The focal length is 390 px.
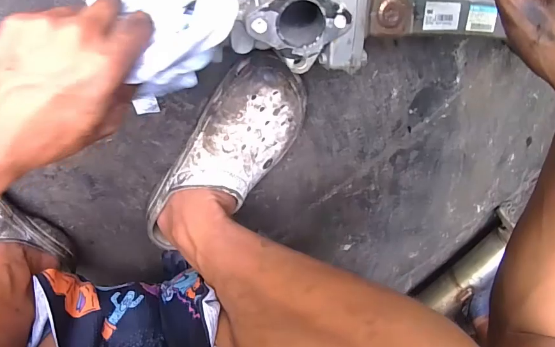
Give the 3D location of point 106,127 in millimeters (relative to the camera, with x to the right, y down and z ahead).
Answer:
(-102, -29, 220)

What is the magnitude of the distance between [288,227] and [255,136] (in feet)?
0.779

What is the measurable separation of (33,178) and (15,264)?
11.6 cm

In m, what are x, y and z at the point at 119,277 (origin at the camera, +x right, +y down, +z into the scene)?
(-0.262, 0.175, 0.605)

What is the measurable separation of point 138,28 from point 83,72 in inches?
1.94

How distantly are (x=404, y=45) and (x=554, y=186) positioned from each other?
0.295 m

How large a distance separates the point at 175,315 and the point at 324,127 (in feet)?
0.974

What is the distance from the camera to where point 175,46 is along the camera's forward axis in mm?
232

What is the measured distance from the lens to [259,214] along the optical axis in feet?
1.933

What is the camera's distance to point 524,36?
0.176 meters

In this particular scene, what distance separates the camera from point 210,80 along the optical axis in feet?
1.407

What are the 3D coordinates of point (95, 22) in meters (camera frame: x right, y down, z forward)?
(-0.094, -0.084, 0.184)

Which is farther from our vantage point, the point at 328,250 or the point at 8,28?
the point at 328,250

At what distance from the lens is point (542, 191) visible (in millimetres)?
243

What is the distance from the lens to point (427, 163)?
62.6 centimetres

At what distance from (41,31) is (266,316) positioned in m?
0.237

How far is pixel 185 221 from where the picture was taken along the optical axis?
1.334 ft

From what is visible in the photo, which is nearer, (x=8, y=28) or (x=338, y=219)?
(x=8, y=28)

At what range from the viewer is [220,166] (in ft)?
1.348

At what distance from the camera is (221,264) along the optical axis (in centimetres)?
35.7
